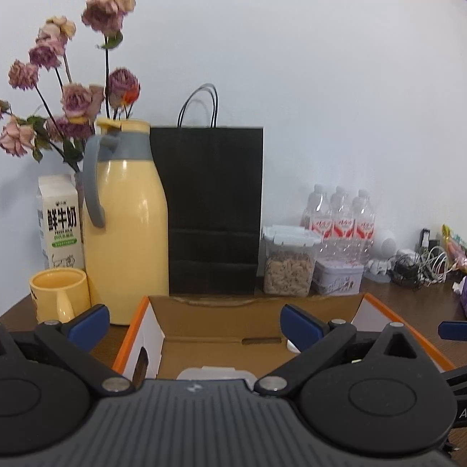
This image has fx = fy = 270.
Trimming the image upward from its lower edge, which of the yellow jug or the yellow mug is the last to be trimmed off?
The yellow jug.
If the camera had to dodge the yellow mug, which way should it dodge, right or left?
Right.
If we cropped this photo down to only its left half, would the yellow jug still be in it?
Yes.
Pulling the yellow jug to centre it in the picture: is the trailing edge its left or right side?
Left.
